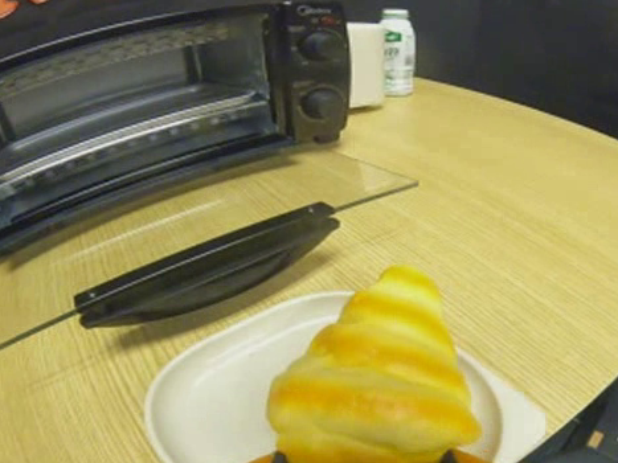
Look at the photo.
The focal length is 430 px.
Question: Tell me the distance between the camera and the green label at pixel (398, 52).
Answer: about 59.5 cm

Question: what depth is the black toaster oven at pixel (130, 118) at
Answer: about 35.4 cm

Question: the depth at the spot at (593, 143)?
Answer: about 44.7 cm

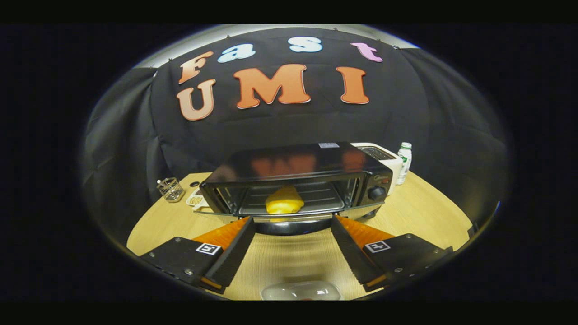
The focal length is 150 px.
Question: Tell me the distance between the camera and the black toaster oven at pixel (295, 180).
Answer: about 23.0 cm

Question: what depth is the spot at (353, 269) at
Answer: about 7.3 cm

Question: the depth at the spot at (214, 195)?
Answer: about 25.7 cm

